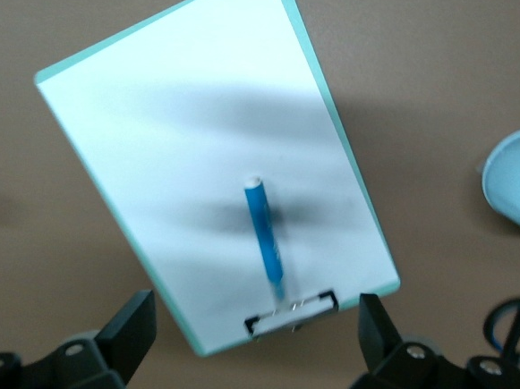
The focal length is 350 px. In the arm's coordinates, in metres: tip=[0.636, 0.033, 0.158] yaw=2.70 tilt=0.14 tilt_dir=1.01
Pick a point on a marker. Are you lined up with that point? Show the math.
Marker: pixel (263, 237)
Where the gripper would land: (272, 200)
Gap right in the picture ≈ -0.008 m
Gap up in the picture ≈ -0.032 m
Picture right, in the arm's axes = (cos(yaw), sin(yaw)) = (cos(2.70), sin(2.70)) = (-0.904, 0.427)
Picture up, in the arm's axes = (-sin(yaw), cos(yaw)) = (-0.427, -0.904)
Move = gap right × picture right + gap up × picture up = -0.008 × (-0.904, 0.427) + (-0.032) × (-0.427, -0.904) = (0.021, 0.026) m
Target = tip + move = (0.636, 0.033) + (0.021, 0.026) = (0.657, 0.059) m
Length of the move = √(0.021² + 0.026²) = 0.033 m
Lined up (within 0.02 m)? 0.033 ≥ 0.02, so no
